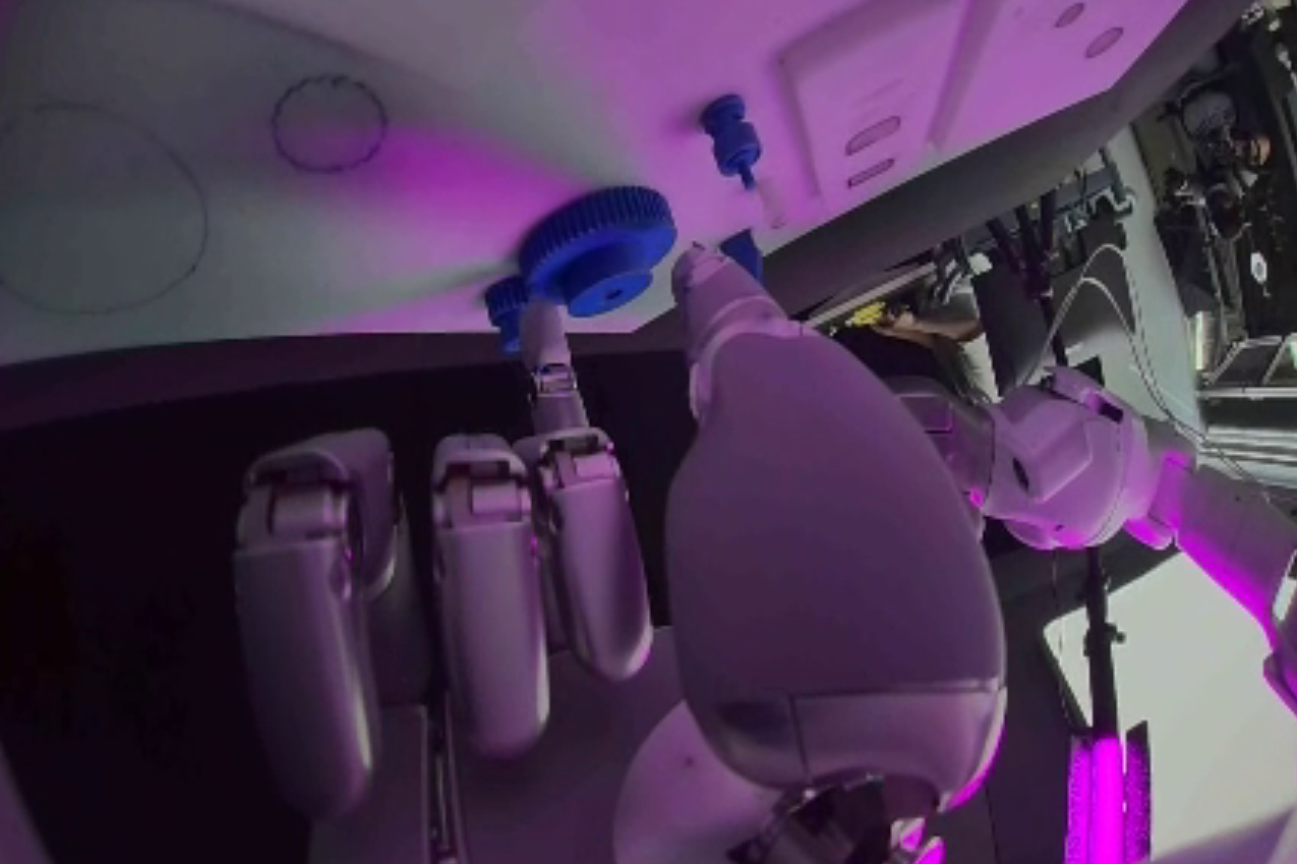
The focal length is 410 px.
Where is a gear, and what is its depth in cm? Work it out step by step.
Position in the image: (596, 248)
Edges: (527, 289), (668, 218)
Size in pixels = √((668 − 527)² + (289 − 218)²) = 158 px
Actual size ≈ 5.5 cm
Distance = focal length × actual size / size in pixels = 410 × 5.5 / 158 = 14.3 cm
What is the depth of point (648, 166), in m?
0.126
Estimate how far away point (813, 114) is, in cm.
11.1
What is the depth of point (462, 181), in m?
0.095
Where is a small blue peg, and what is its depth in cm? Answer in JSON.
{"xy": [737, 129], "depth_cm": 10.6}
